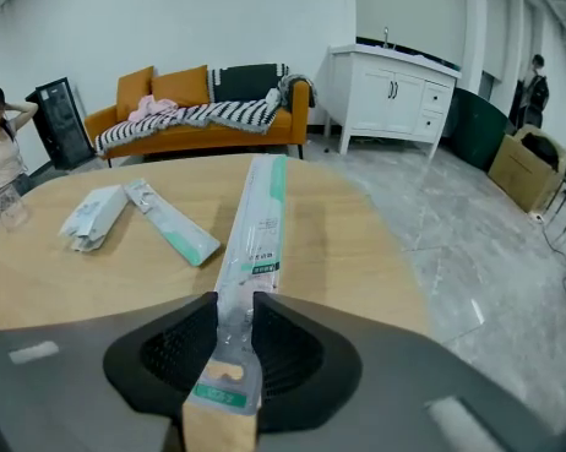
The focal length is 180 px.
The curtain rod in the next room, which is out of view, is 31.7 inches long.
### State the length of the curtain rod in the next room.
31.7 inches

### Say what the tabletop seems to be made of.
Light-coloured wood

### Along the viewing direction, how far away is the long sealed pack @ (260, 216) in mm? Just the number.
145

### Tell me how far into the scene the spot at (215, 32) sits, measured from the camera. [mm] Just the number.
972

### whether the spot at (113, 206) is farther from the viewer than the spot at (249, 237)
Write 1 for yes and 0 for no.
1

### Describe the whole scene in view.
A gripper holds a long, clear and green package over a light wooden table, where two more packages lie. Behind the table are an orange sofa with cushions and a striped throw, and a white cabinet on a shiny grey floor. A person is partly visible at the left edge, and another figure in dark clothing is at the far right.

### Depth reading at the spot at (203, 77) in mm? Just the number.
1129

